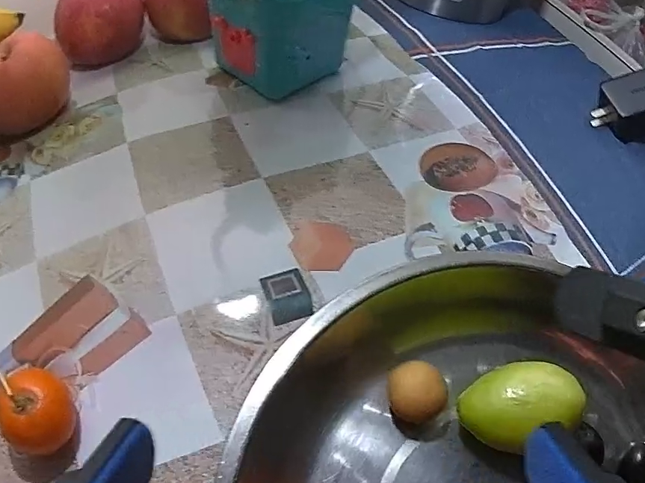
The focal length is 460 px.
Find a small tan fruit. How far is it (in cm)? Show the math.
Pixel: (416, 391)
Edges: (388, 400), (448, 385)
Span in the image = √((448 - 388)² + (400 - 385)²) = 62 px
True span ≈ 2.6 cm
Depth = focal length · true span / span in the image = 460 · 2.6 / 62 = 19.3 cm
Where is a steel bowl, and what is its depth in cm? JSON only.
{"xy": [254, 421], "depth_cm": 15.6}
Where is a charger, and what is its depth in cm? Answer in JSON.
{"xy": [639, 100], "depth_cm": 28.7}
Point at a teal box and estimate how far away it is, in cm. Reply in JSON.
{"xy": [280, 25], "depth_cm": 23.2}
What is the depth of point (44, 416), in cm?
15.1
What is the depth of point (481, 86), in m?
0.318
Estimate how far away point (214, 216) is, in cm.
23.3
